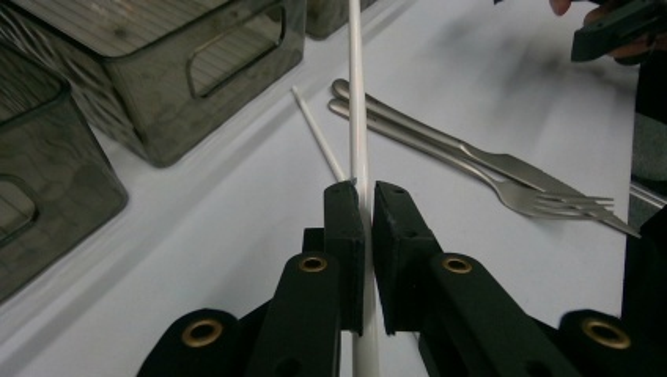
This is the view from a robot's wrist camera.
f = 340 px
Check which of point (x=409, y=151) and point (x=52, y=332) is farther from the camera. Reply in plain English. Point (x=409, y=151) is further.
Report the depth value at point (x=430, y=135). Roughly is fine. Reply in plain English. Around 24 cm.
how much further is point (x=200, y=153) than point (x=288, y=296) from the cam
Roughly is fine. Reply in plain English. Just about 15 cm.
